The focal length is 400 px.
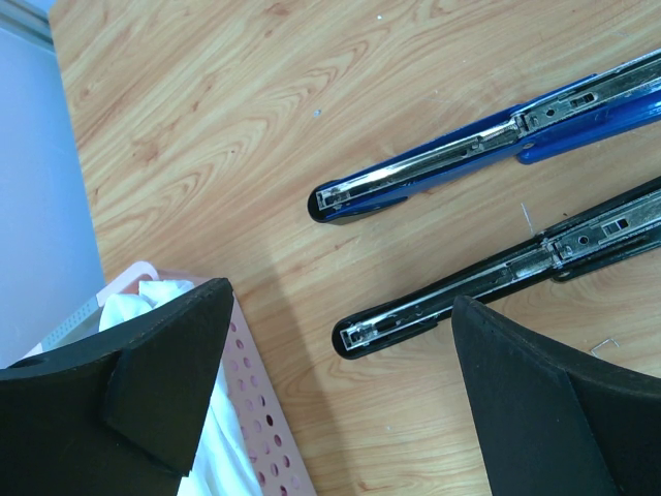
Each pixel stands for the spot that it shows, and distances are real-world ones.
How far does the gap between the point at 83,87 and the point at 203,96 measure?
0.200m

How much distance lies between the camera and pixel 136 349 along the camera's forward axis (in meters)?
0.084

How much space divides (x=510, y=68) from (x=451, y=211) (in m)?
0.097

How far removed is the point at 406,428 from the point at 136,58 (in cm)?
44.4

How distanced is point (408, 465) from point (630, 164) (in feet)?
0.747

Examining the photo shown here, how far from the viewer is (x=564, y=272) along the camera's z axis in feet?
0.705

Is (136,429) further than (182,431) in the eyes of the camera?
No

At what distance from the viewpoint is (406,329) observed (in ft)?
0.822

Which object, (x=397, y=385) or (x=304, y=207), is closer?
(x=397, y=385)

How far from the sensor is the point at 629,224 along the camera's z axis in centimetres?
19.9

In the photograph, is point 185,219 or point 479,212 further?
point 185,219

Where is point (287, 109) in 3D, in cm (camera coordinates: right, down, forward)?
(-4.1, -11.8, 33.2)

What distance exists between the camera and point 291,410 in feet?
1.017

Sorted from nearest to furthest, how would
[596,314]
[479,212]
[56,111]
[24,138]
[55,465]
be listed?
[55,465] → [596,314] → [479,212] → [24,138] → [56,111]

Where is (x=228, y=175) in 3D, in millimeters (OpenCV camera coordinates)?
(-95, -67, 356)

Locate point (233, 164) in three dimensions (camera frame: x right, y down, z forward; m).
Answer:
(-0.090, -0.076, 0.354)

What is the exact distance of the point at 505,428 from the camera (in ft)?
0.348

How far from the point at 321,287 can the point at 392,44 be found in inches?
7.34

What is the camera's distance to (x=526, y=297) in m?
0.242

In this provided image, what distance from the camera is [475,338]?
128mm

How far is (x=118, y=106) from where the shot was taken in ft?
1.424

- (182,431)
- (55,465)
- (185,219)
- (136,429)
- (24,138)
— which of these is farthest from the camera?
(24,138)

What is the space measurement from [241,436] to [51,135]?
449 mm
